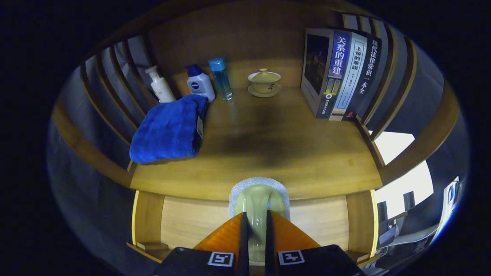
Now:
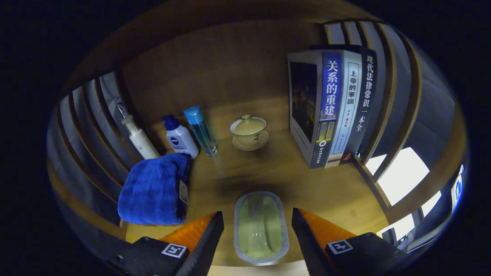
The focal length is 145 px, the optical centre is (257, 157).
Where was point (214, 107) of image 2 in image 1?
[235, 61]
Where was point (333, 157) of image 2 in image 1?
[337, 111]
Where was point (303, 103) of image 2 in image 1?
[315, 65]
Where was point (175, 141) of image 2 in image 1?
[196, 86]
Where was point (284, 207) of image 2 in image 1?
[289, 147]
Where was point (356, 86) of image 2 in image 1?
[360, 57]
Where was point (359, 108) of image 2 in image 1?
[362, 74]
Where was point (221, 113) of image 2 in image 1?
[240, 67]
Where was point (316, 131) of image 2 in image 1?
[324, 85]
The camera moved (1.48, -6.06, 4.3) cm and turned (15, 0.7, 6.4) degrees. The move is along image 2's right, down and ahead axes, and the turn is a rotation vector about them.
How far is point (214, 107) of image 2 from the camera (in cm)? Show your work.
Same point in image 1: (235, 61)
Lens distortion: too large to triangulate
Depth by eye ≈ 33.7 cm
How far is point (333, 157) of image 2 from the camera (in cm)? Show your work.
Same point in image 1: (337, 111)
Lens distortion: too large to triangulate
Depth by eye ≈ 26.3 cm
